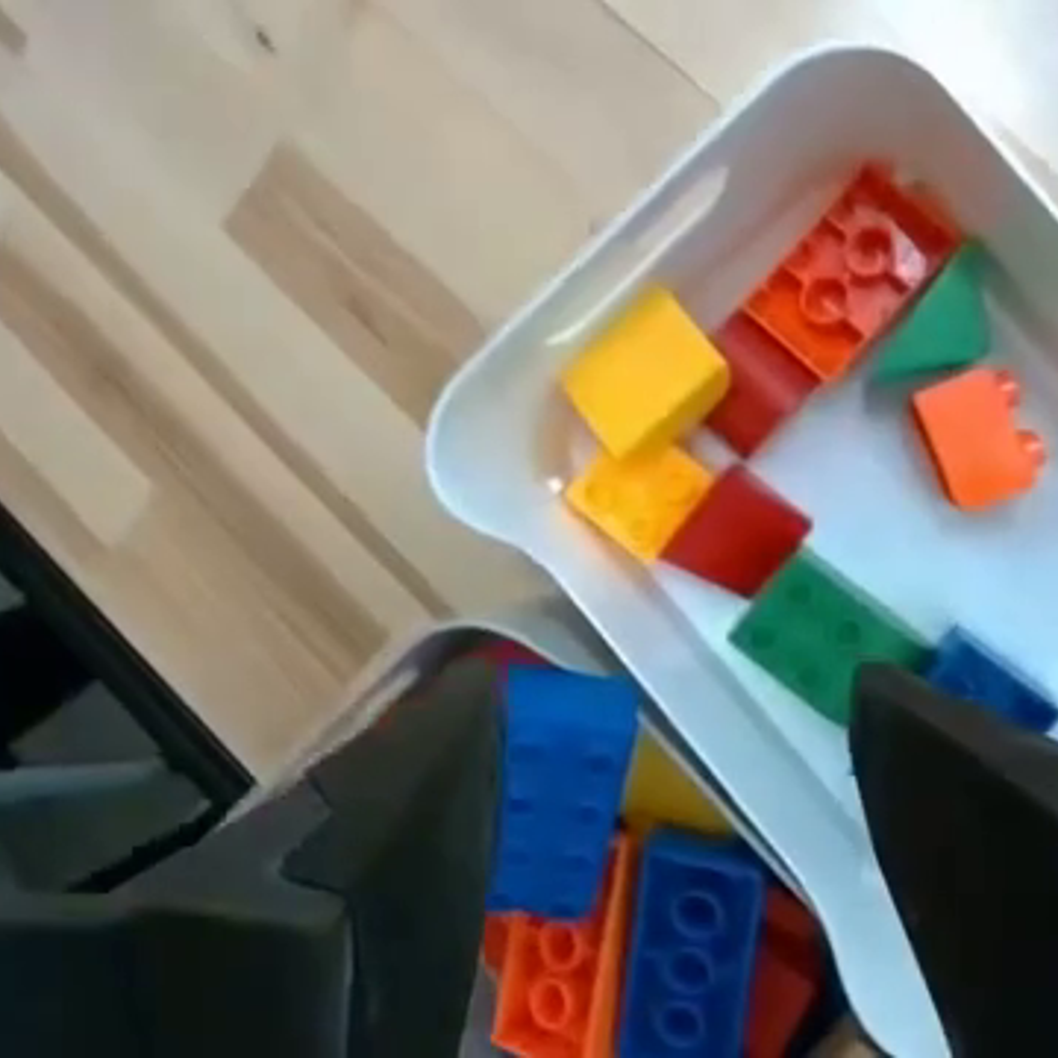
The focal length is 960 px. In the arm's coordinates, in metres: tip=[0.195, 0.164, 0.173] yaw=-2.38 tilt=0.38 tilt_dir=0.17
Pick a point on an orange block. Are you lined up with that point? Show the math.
Orange block: pixel (985, 454)
Going straight down, the gripper lands at: (832, 512)
Offset right in the image: about 0.038 m
Offset up in the image: about 0.020 m
Image right, in the arm's axes = (cos(yaw), sin(yaw)) = (cos(-2.38), sin(-2.38)) = (-0.724, -0.690)
Image up, in the arm's axes = (-sin(yaw), cos(yaw)) = (0.690, -0.724)
Move = offset right * image right + offset up * image up = 0.038 * (-0.724, -0.690) + 0.020 * (0.690, -0.724) = (-0.014, -0.041) m
Goal = tip + move = (0.195, 0.164) + (-0.014, -0.041) = (0.181, 0.123) m
Length of the move = sqrt((-0.014)^2 + (-0.041)^2) = 0.043 m
Lined up (within 0.02 m)? 0.043 >= 0.02, so no
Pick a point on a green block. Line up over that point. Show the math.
Green block: pixel (809, 630)
Going straight down, the gripper lands at: (832, 512)
Offset right in the image: about -0.004 m
Offset up in the image: about -0.031 m
Image right, in the arm's axes = (cos(yaw), sin(yaw)) = (cos(-2.38), sin(-2.38)) = (-0.724, -0.690)
Image up, in the arm's axes = (-sin(yaw), cos(yaw)) = (0.690, -0.724)
Move = offset right * image right + offset up * image up = -0.004 * (-0.724, -0.690) + (-0.031) * (0.690, -0.724) = (-0.018, 0.025) m
Goal = tip + move = (0.195, 0.164) + (-0.018, 0.025) = (0.177, 0.189) m
Length of the move = sqrt((-0.018)^2 + 0.025^2) = 0.031 m
Lined up to begin with (within 0.02 m)? 0.031 >= 0.02, so no
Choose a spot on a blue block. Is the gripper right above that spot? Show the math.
Blue block: pixel (700, 877)
Going straight down, the gripper lands at: (832, 512)
Offset right in the image: about -0.027 m
Offset up in the image: about -0.093 m
Image right, in the arm's axes = (cos(yaw), sin(yaw)) = (cos(-2.38), sin(-2.38)) = (-0.724, -0.690)
Image up, in the arm's axes = (-sin(yaw), cos(yaw)) = (0.690, -0.724)
Move = offset right * image right + offset up * image up = -0.027 * (-0.724, -0.690) + (-0.093) * (0.690, -0.724) = (-0.045, 0.086) m
Goal = tip + move = (0.195, 0.164) + (-0.045, 0.086) = (0.150, 0.250) m
Length of the move = sqrt((-0.045)^2 + 0.086^2) = 0.097 m
Lined up (within 0.02 m)? 0.097 >= 0.02, so no
